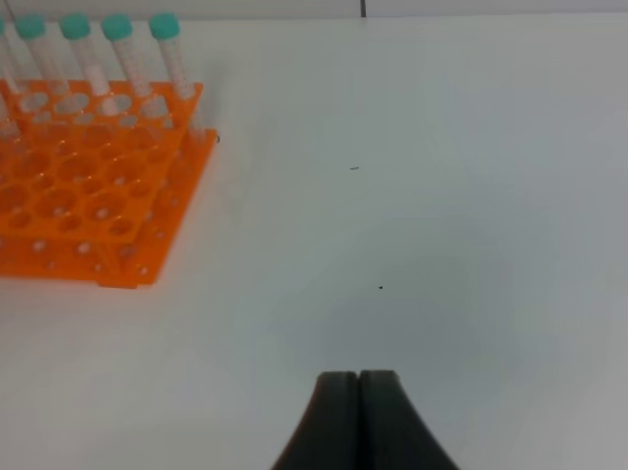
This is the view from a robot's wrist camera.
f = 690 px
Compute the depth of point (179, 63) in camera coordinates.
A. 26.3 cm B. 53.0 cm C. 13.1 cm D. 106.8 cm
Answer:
B
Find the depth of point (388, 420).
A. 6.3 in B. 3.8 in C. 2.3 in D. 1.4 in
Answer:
B
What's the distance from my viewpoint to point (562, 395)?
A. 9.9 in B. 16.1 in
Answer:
B
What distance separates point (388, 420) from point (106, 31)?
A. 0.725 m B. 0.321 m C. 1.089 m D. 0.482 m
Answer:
D
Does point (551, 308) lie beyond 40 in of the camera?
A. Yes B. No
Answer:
B
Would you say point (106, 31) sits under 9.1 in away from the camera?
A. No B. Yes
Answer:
A
